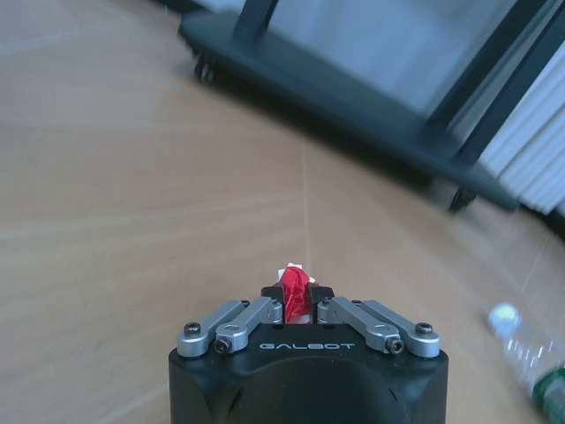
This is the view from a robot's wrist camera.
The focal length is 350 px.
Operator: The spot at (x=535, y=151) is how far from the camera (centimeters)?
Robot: 91.0cm
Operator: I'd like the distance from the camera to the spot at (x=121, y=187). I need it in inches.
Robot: 12.4in
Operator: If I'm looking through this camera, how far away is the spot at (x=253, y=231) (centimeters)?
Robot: 35.6cm
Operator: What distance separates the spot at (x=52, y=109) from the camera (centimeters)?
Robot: 35.7cm
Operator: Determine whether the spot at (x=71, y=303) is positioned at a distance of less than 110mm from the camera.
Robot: no
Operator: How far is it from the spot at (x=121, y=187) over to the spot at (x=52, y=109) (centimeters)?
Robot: 13.2cm
